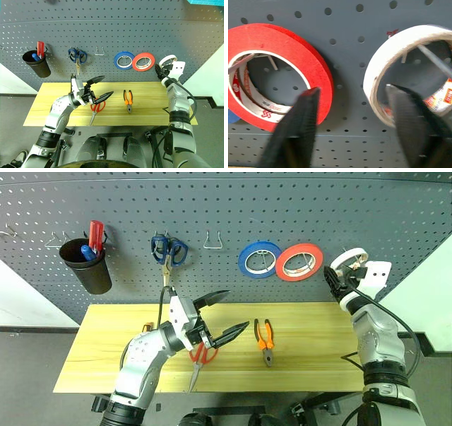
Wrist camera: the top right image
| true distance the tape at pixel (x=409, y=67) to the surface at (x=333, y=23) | 8.4 cm |
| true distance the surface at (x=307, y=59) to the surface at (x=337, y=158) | 19.6 cm |
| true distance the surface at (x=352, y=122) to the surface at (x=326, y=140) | 5.8 cm |
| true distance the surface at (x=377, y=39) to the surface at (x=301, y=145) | 10.7 cm |
